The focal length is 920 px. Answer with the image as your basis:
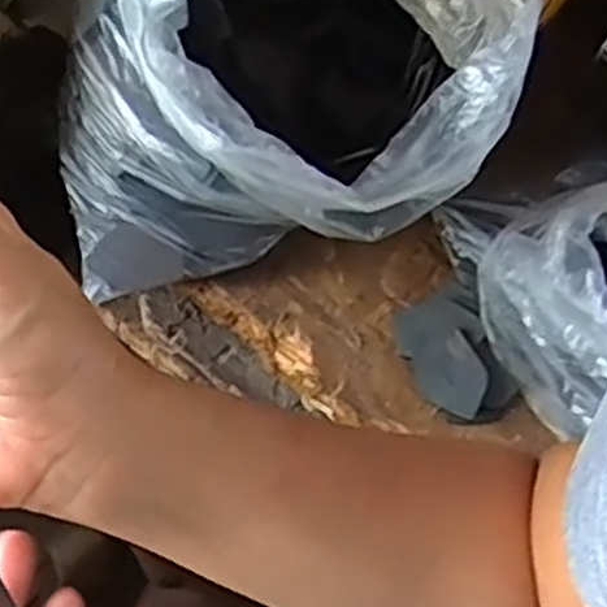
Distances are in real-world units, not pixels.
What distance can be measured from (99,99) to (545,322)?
0.272m

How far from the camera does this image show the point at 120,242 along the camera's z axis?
0.511m

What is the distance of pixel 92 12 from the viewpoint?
455 mm

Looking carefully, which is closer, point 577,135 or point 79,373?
point 79,373

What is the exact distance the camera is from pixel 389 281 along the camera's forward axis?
572 mm

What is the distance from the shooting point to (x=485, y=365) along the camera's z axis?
544 millimetres

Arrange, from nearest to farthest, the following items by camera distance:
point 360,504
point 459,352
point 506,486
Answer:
point 360,504, point 506,486, point 459,352

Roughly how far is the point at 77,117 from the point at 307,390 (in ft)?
0.659

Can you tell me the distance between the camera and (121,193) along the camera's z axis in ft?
1.635

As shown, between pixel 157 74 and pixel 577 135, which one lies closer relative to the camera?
pixel 157 74

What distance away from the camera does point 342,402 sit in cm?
52.8

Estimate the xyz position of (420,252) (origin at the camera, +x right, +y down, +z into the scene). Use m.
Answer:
(0.071, -0.032, 0.595)

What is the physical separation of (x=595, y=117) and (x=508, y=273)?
0.128 m

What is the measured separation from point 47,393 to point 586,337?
14.25 inches

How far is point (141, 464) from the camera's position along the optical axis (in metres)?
0.251

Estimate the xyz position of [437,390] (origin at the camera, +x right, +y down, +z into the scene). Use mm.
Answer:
(73, 49, 539)

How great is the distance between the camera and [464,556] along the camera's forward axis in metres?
0.324

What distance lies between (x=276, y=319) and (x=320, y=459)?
0.247 m

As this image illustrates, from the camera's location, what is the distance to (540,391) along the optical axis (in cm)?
55.6

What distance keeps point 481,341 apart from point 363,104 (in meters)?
0.152

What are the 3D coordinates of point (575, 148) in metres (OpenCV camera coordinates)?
(0.164, -0.096, 0.600)

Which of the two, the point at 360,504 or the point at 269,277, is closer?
the point at 360,504

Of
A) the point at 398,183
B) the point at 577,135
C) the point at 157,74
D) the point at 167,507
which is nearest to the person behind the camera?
the point at 167,507
